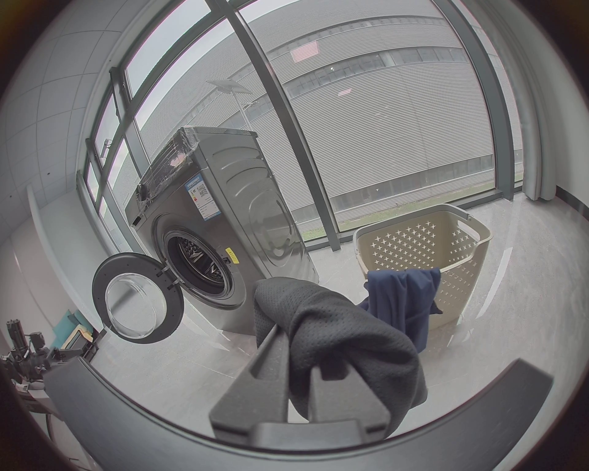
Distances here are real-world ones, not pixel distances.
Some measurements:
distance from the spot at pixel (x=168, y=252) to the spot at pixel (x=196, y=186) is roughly 15.0 inches
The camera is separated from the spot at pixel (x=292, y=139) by 31.5 inches.
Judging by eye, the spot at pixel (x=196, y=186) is 13.5 inches from the camera.
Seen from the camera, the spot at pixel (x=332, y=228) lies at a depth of 40.2 inches.
